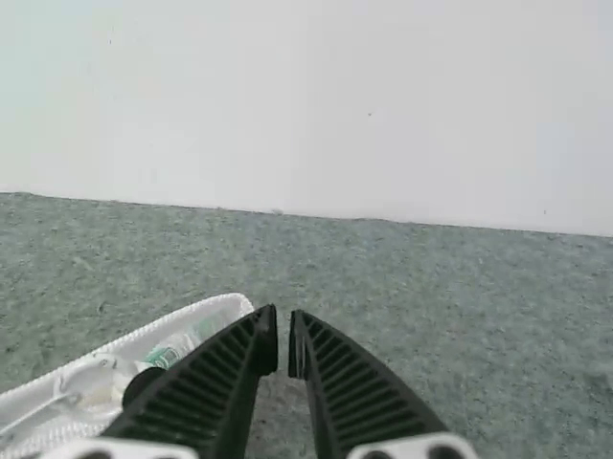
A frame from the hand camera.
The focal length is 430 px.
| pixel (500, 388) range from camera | 32.0cm |
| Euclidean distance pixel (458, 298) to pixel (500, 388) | 9.2cm |
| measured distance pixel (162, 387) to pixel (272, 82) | 38.6cm |
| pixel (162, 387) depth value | 8.9cm |
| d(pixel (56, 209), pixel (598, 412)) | 54.7cm |
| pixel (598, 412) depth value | 31.0cm |
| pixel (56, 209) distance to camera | 48.6cm |
